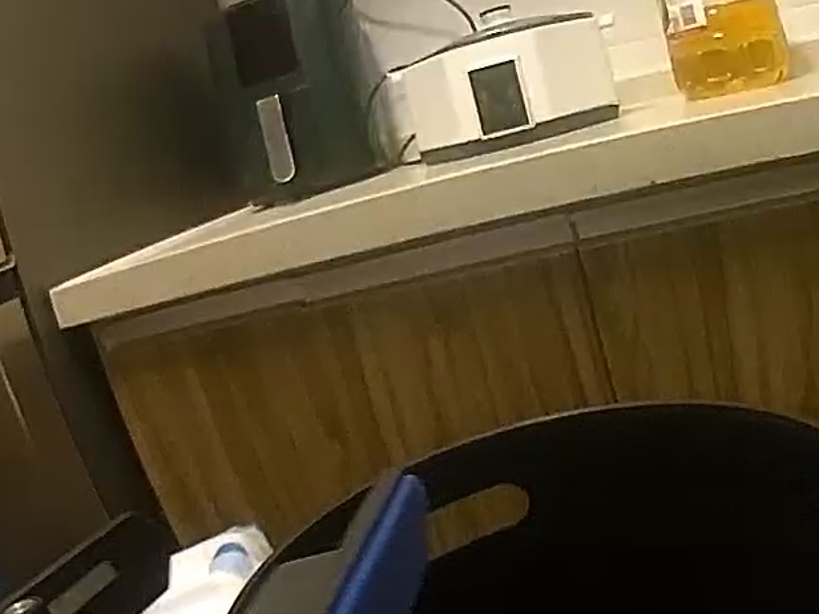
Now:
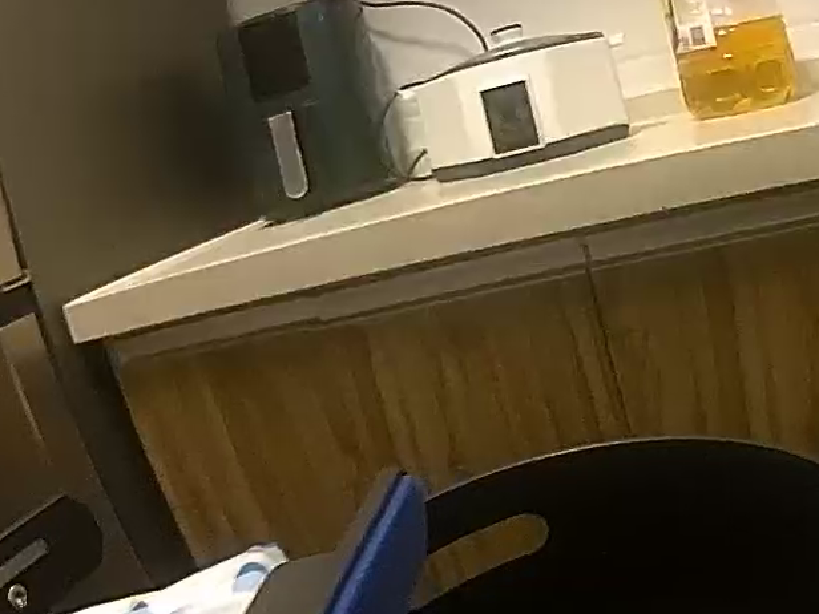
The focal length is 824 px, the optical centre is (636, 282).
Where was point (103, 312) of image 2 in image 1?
[89, 297]
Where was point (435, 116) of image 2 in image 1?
[423, 98]
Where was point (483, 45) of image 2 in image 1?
[471, 27]
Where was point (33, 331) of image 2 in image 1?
[18, 316]
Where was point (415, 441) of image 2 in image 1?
[400, 422]
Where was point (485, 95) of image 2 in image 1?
[474, 75]
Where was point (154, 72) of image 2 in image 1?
[142, 58]
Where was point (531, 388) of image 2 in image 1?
[519, 369]
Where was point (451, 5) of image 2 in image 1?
out of view
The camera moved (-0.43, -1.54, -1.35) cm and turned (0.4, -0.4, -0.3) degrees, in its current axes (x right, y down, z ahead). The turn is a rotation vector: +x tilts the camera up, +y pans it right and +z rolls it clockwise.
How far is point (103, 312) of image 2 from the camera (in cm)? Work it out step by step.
Match in image 1: (89, 297)
Lens distortion: too large to triangulate
Depth by eye: about 81.5 cm
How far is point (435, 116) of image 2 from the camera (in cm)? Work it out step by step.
Match in image 1: (423, 98)
Lens distortion: too large to triangulate
Depth by eye: about 100.7 cm
